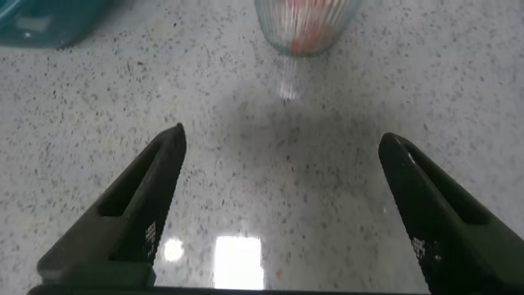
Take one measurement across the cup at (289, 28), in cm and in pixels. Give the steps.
True span ≈ 6.1 cm
Endpoints: (260, 28), (343, 28)
Span in pixels = 343 - 260 = 83 px
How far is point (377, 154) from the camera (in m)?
0.209
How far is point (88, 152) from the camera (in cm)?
22.5
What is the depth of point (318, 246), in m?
0.208
